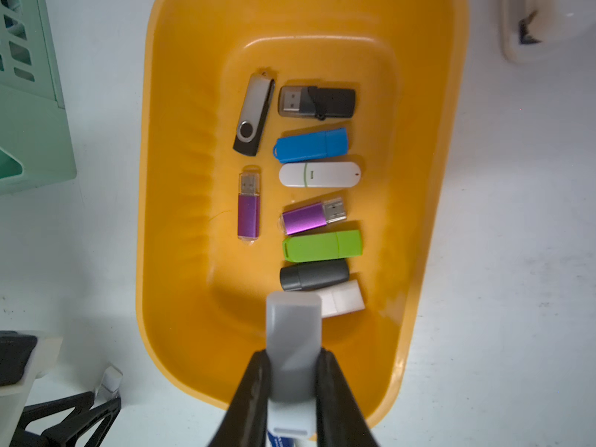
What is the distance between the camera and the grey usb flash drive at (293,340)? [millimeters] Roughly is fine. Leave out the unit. 84
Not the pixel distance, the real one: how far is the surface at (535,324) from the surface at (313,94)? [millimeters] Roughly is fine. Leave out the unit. 205
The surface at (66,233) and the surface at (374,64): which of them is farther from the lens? surface at (66,233)
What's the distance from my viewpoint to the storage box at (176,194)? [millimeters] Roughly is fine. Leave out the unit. 173
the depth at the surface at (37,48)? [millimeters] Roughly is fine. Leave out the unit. 216
